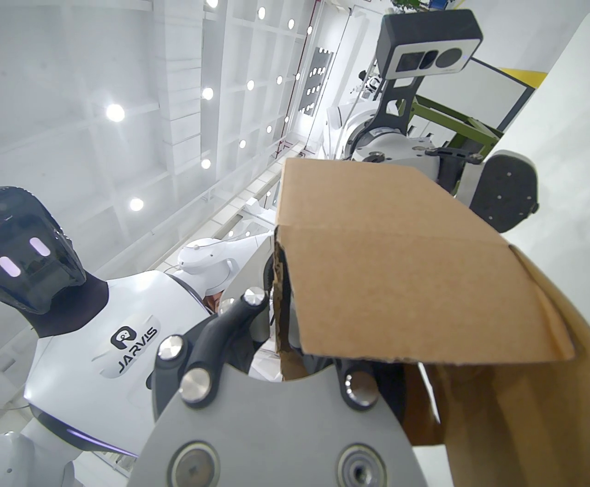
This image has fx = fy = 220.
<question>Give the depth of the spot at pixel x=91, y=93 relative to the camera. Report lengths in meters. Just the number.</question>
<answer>2.89</answer>
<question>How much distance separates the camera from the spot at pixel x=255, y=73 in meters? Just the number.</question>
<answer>5.05</answer>
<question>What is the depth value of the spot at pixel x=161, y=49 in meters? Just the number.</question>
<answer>3.52</answer>
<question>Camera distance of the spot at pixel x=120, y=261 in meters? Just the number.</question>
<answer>4.23</answer>
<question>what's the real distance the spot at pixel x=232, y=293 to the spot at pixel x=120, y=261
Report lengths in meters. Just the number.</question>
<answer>5.37</answer>
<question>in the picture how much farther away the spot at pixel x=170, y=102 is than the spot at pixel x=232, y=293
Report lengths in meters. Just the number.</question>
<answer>3.91</answer>
